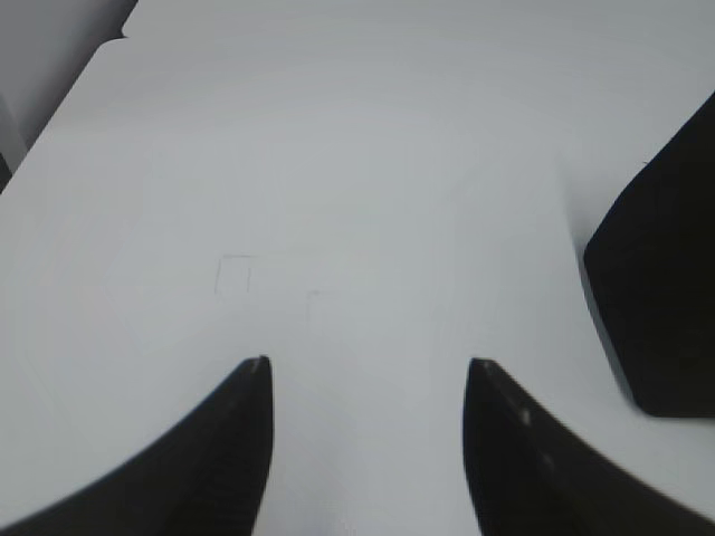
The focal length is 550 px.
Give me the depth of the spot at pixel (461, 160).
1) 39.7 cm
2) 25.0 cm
1
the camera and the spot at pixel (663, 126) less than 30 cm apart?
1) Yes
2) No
2
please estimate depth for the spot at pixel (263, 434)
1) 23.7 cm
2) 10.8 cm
2
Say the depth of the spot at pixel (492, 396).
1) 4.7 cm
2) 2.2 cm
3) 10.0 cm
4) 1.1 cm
3
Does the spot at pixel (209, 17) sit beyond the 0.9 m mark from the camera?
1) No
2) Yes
1
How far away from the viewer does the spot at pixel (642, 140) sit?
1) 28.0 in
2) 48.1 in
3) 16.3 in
3
